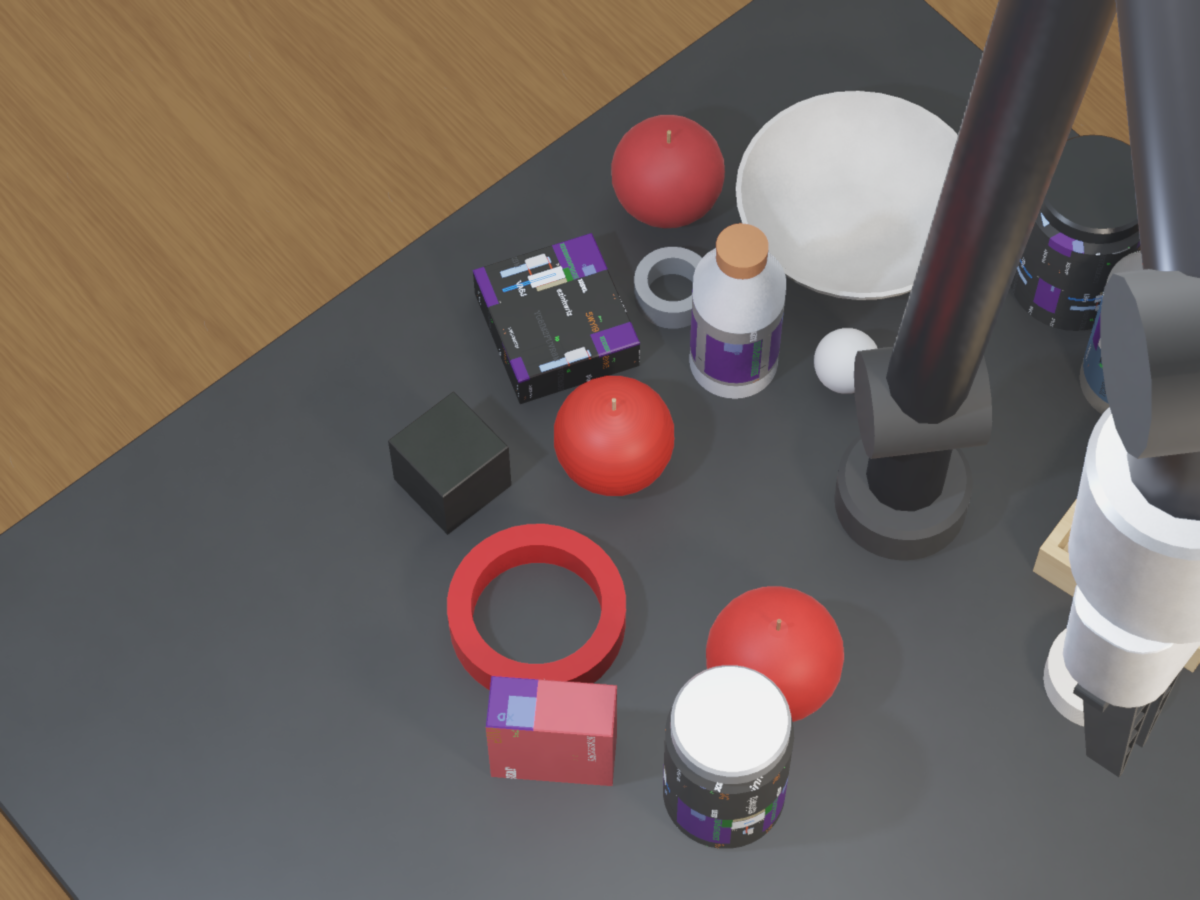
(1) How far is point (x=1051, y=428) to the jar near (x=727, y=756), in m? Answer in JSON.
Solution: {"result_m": 0.35}
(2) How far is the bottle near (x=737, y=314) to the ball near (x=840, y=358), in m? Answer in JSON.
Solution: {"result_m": 0.09}
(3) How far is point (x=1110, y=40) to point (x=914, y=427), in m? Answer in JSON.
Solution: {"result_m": 1.24}
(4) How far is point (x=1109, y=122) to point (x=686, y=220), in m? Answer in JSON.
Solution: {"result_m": 1.00}
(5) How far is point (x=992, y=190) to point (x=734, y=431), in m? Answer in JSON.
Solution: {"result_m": 0.46}
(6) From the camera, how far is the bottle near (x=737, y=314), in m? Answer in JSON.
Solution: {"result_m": 1.56}
